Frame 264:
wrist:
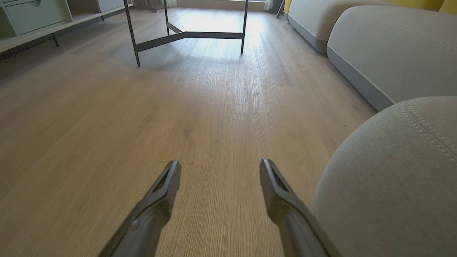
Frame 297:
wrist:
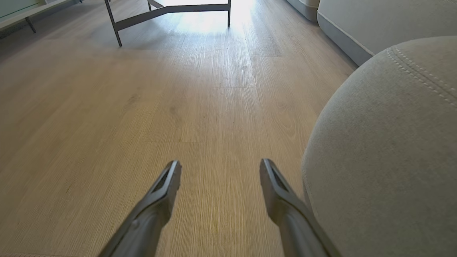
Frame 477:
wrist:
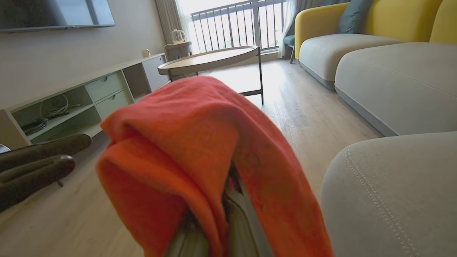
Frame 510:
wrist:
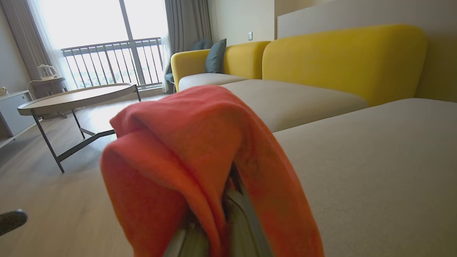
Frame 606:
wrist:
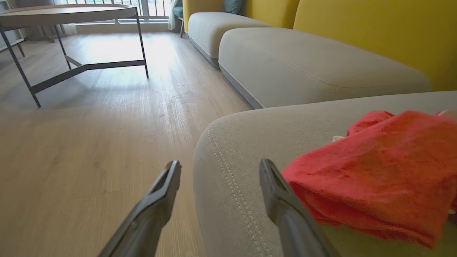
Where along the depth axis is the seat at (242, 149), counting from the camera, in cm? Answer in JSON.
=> {"result_cm": 29.8}
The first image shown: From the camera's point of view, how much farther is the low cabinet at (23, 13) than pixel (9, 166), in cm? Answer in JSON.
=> {"result_cm": 41.9}
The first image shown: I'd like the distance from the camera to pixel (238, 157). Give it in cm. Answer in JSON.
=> {"result_cm": 60.6}
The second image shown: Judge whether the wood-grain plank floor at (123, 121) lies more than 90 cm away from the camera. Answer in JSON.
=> {"result": false}
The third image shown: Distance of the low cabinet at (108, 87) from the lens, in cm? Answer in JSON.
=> {"result_cm": 152.6}
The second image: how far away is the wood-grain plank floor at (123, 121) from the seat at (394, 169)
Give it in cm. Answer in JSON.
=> {"result_cm": 66.1}
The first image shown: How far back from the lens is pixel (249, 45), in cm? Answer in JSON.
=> {"result_cm": 150.3}
